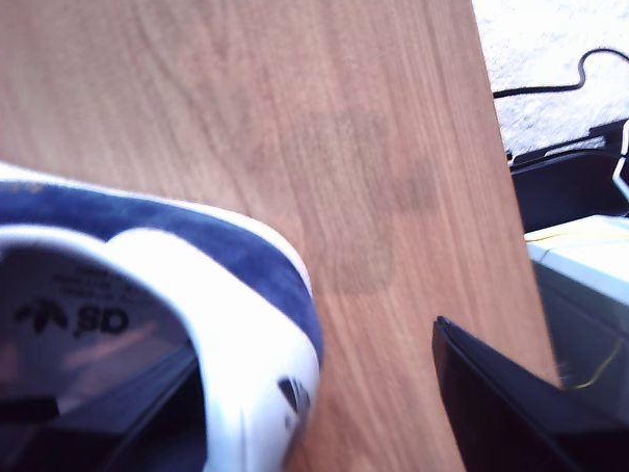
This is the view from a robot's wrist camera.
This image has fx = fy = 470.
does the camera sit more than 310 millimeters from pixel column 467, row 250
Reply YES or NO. NO.
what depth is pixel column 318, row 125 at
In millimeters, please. Approximately 180 millimeters.
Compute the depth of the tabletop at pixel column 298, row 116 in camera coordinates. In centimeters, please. Approximately 18.0 centimeters.
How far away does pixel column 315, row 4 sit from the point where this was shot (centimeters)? Approximately 17.3 centimeters.
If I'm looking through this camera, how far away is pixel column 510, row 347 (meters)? Approximately 0.194 meters.
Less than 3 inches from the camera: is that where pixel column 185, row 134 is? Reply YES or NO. NO.
